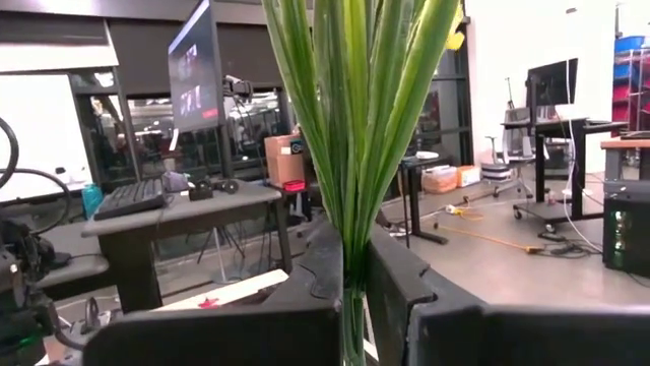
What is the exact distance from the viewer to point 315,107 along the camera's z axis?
0.09 metres

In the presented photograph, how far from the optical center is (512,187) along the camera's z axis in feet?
14.43

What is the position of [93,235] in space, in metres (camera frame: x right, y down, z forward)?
(-0.499, 0.111, 0.685)

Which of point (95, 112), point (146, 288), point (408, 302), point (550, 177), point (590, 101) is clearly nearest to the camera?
point (408, 302)

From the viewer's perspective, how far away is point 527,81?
2879mm

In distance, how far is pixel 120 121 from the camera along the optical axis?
9.362 ft

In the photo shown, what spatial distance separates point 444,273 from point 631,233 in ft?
3.90

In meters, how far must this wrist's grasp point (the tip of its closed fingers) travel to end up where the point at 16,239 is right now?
0.48

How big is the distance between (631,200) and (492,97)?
10.616 feet

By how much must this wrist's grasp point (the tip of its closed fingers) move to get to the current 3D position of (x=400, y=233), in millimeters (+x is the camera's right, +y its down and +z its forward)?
(648, 465, 3016)

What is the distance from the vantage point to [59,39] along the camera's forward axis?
100.90 inches

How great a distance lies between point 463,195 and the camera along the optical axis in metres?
4.30

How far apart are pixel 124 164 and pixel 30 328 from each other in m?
2.92

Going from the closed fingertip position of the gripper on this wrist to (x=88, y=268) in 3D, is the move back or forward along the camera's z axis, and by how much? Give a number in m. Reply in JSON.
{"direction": "forward", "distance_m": 0.569}

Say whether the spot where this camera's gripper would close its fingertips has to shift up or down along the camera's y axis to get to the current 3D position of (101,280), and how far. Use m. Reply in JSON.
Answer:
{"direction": "down", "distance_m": 0.192}

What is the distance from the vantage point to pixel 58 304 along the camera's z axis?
2.150 feet

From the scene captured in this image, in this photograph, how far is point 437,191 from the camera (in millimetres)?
4561

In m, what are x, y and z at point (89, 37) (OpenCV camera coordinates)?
(-1.977, -1.187, 2.663)

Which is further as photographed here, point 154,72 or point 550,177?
point 550,177

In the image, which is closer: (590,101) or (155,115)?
(155,115)

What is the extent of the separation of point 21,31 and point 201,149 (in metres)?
1.56

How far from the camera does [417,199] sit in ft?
10.55

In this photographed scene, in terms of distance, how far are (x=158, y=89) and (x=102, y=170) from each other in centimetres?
85.7

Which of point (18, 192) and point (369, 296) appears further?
point (18, 192)

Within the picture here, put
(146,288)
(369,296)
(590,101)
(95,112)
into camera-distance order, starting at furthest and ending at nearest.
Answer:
(590,101)
(95,112)
(146,288)
(369,296)

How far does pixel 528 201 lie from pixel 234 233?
3040 millimetres

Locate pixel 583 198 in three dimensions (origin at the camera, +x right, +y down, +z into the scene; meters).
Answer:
(2.272, 0.148, 2.936)
